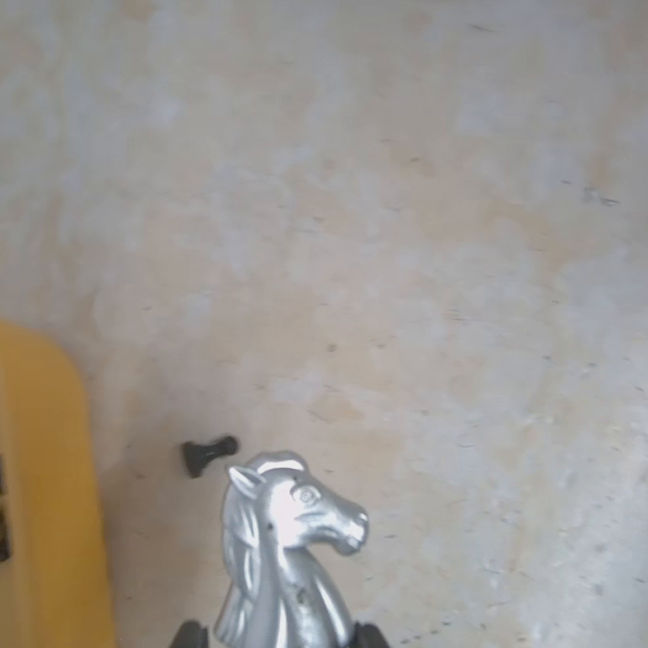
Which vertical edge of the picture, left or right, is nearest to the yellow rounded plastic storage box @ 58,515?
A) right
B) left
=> B)
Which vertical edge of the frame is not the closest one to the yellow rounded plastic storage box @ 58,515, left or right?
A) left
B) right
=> B)
